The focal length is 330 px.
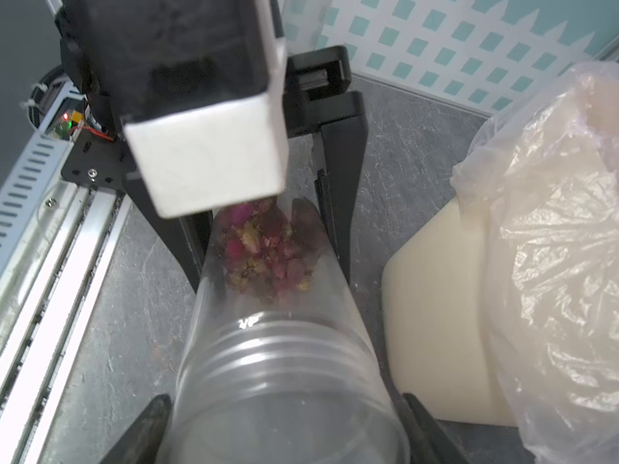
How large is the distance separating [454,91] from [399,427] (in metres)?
0.768

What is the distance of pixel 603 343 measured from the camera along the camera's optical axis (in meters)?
0.160

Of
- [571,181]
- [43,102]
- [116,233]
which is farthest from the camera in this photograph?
[43,102]

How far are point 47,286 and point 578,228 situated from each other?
419mm

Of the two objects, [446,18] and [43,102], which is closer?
[43,102]

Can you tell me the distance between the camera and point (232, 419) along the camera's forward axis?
7.8 cm

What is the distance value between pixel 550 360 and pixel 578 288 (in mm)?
36

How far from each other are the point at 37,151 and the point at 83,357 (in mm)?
229

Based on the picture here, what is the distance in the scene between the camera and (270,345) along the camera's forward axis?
0.279 feet

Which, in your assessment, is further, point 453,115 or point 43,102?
point 453,115

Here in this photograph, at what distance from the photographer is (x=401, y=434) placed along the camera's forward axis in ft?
0.276

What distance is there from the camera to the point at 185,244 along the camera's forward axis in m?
0.147

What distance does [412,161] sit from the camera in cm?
54.7

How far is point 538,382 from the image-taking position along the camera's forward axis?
0.571 ft

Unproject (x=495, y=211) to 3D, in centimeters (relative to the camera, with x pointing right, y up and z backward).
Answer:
(11.6, 1.2, -21.7)

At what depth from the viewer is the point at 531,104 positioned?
22.9 cm

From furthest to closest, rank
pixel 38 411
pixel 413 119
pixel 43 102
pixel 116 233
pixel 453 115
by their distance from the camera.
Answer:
pixel 453 115
pixel 413 119
pixel 43 102
pixel 116 233
pixel 38 411

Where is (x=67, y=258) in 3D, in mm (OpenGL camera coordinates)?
(-251, -26, -322)

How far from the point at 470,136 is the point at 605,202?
0.496 meters

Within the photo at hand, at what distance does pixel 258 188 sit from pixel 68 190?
15.03 inches

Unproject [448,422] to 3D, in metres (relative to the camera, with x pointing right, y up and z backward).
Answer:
(0.153, -0.198, -0.377)

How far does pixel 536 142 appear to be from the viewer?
21.0 cm

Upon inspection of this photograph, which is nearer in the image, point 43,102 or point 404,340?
point 404,340
